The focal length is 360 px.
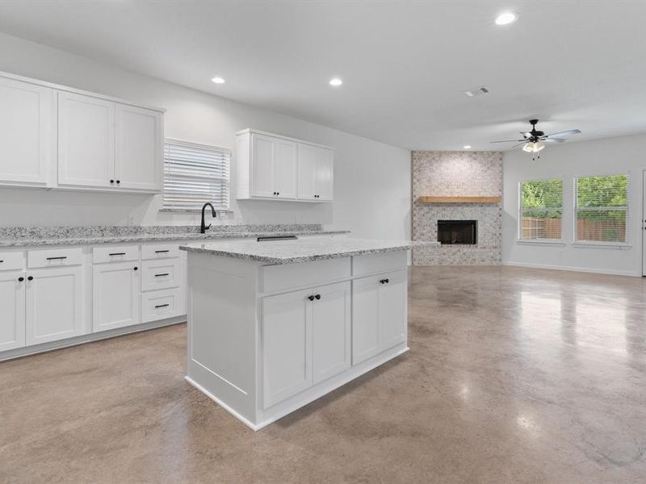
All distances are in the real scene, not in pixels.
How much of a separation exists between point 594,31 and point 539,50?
452 mm

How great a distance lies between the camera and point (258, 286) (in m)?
1.86

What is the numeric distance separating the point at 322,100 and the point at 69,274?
366cm

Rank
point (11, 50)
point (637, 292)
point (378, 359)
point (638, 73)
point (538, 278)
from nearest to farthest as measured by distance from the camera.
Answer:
point (378, 359) → point (11, 50) → point (638, 73) → point (637, 292) → point (538, 278)

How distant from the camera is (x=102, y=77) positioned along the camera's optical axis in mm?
3782

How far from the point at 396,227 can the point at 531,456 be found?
6.75 m

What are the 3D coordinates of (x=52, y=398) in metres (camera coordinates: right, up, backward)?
(-1.67, -0.96, -2.22)

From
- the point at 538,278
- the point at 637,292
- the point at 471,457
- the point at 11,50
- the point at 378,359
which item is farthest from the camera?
the point at 538,278

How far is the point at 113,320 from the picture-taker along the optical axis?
331 cm

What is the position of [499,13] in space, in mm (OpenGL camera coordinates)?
(1421, 1844, -2881)

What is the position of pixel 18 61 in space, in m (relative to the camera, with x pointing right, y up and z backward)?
(-2.79, 1.65, -3.29)

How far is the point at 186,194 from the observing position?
4.52 metres

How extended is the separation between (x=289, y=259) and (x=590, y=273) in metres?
8.07

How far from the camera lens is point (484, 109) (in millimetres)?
5358

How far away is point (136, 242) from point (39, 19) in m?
1.99

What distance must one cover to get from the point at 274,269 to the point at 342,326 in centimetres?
71

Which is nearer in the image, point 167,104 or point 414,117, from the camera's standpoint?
point 167,104

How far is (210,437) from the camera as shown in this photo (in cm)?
181

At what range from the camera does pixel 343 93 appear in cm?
470

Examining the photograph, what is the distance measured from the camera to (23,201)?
3310mm

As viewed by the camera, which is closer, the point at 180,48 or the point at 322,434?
the point at 322,434

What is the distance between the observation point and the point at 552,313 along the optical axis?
4157mm

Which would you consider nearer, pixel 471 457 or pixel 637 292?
pixel 471 457
